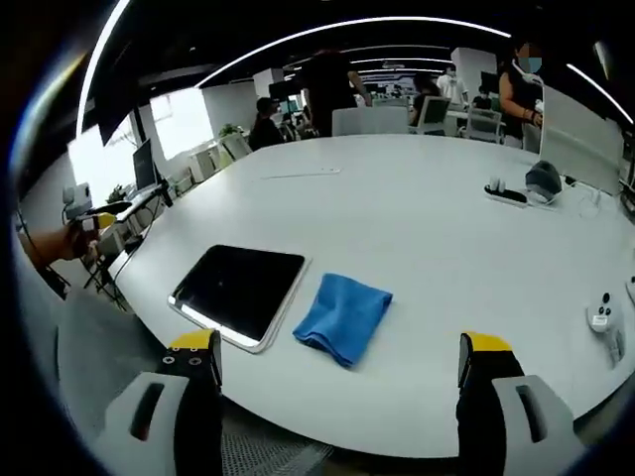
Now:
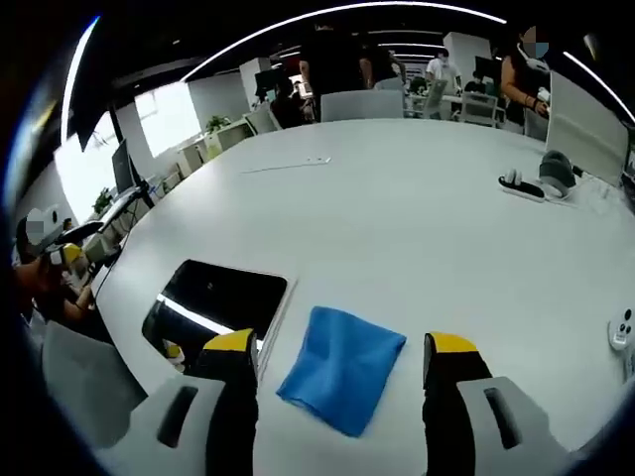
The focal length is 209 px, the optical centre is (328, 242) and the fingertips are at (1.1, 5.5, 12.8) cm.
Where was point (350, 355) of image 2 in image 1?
[350, 306]
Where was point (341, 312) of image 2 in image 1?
[345, 278]
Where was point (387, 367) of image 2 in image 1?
[376, 315]
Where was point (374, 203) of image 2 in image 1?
[373, 205]
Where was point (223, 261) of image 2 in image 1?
[249, 245]
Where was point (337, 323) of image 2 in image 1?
[342, 285]
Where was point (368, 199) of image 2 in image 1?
[369, 202]
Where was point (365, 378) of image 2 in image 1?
[360, 321]
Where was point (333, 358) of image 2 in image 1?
[338, 308]
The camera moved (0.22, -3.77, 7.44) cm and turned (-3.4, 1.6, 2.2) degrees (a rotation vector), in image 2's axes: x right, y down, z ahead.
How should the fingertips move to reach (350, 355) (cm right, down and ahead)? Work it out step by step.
Same point in image 1: (350, 306)
Lens distortion: too large to triangulate
Estimated depth: about 15.2 cm
Right of the camera: about 1.7 cm
Down from the camera: about 9.2 cm
Offset = (right, down, depth) - fingertips = (1.7, 9.2, 15.2) - (1.1, 5.5, 12.8) = (0.6, 3.7, 2.4) cm
Would the fingertips close on that exact spot? no
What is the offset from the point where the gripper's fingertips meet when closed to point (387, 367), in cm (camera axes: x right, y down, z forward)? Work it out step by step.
Same point in image 1: (376, 315)
Lens distortion: too large to triangulate
Estimated depth: about 14.1 cm
Right of the camera: about 4.7 cm
Down from the camera: about 10.0 cm
Offset = (right, down, depth) - fingertips = (4.7, 10.0, 14.1) - (1.1, 5.5, 12.8) = (3.6, 4.5, 1.3) cm
Would the fingertips close on that exact spot? no
